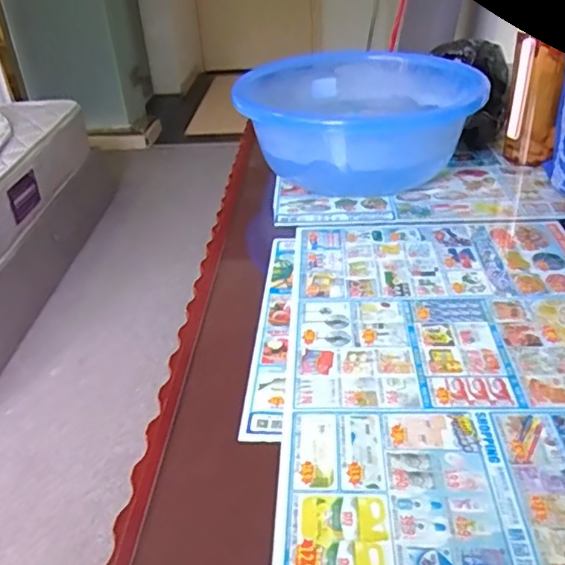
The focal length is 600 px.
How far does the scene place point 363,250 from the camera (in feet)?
2.12

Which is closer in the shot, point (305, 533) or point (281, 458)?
point (305, 533)

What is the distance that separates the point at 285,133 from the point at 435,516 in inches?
20.25

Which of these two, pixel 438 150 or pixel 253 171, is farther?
pixel 253 171

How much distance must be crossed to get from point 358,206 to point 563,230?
234 millimetres

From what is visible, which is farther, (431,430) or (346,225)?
(346,225)

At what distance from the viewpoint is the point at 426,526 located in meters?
0.36

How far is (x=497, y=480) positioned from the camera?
1.261ft

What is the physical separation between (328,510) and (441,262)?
32.2cm

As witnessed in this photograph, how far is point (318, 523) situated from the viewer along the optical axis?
0.36 m

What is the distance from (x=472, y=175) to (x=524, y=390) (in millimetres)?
420

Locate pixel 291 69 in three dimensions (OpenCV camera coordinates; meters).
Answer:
(0.013, -0.315, 0.883)

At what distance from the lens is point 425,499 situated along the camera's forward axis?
14.81 inches

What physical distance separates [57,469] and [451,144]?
116.4 cm

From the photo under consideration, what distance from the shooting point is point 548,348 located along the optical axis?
491 mm

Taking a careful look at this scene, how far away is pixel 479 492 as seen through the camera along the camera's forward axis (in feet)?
1.24

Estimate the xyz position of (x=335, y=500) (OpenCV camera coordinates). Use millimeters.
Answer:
(34, 139, 379)

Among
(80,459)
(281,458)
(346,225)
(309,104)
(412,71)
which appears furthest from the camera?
(80,459)

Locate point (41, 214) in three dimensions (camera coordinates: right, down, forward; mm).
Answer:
(-878, -248, 2169)

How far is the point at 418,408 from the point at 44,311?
1.88 meters

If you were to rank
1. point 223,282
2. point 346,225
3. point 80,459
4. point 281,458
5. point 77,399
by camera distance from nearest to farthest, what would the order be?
1. point 281,458
2. point 223,282
3. point 346,225
4. point 80,459
5. point 77,399

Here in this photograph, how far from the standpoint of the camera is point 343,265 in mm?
622

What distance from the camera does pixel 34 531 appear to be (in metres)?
1.26
